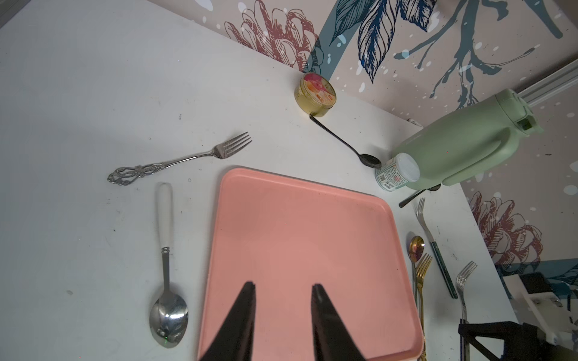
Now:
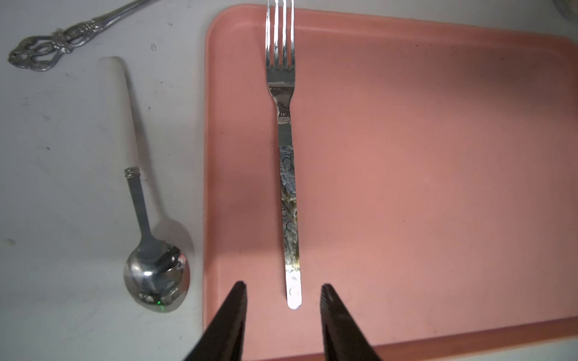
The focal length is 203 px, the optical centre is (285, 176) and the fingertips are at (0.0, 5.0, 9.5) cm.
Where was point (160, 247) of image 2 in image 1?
[175, 298]
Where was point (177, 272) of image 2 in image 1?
[184, 319]
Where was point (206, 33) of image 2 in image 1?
[219, 177]
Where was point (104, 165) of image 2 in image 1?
[148, 244]
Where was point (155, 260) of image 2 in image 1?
[170, 306]
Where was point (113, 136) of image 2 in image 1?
[158, 227]
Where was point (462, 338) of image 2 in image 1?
out of view
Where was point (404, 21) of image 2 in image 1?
[313, 182]
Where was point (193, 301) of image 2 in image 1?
[187, 341]
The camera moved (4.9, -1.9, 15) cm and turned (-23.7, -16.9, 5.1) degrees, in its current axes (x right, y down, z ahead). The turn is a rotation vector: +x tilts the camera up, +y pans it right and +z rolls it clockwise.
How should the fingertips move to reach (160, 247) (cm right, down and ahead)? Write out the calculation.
Match in image 1: (175, 298)
Lens distortion: small
Corrected for the turn = (175, 298) rotated by (23.7, 16.9, -5.1) degrees = (258, 201)
Shift in x = 258 - 160 = 98 px
Pixels from centre = 258 - 285 = -27 px
Depth = (focal length · move right - pixels from centre · move ahead) / shift = (203 · 4.9 - (-27) · 15) / 98 = (994.7 - (-405)) / 98 = 1399.7 / 98 = 14.3 cm
Right of the camera ≈ -8.8 cm
Down from the camera ≈ 4.7 cm
Offset = (right, down, depth) - fingertips = (-8.8, 4.7, 14.3) - (0.0, 5.0, 9.5) = (-8.8, -0.3, 4.8) cm
If I closed now, would that point be between the fingertips? no
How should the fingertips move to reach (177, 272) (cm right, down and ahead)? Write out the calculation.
Match in image 1: (184, 319)
Lens distortion: small
Corrected for the turn = (184, 319) rotated by (23.7, 16.9, -5.1) degrees = (268, 215)
Shift in x = 268 - 177 = 91 px
Pixels from centre = 268 - 285 = -17 px
Depth = (focal length · move right - pixels from centre · move ahead) / shift = (203 · 4.9 - (-17) · 15) / 91 = (994.7 - (-255)) / 91 = 1249.7 / 91 = 13.7 cm
Right of the camera ≈ -7.3 cm
Down from the camera ≈ 6.1 cm
Offset = (right, down, depth) - fingertips = (-7.3, 6.1, 13.7) - (0.0, 5.0, 9.5) = (-7.3, 1.1, 4.2) cm
If I closed now, would that point be between the fingertips? no
